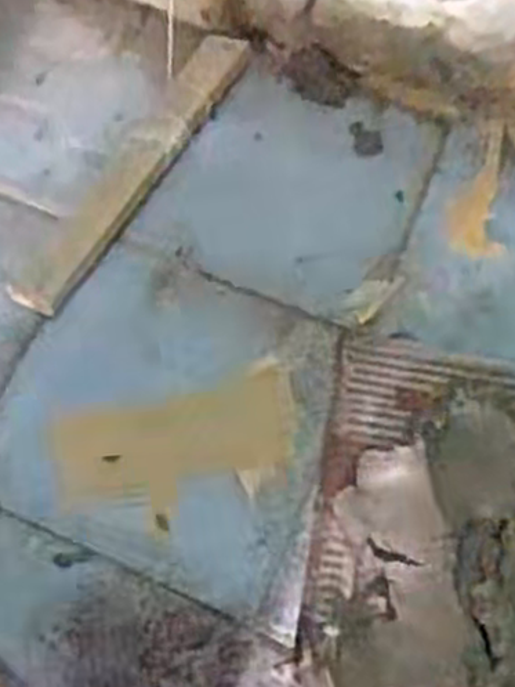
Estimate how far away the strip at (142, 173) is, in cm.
71.1
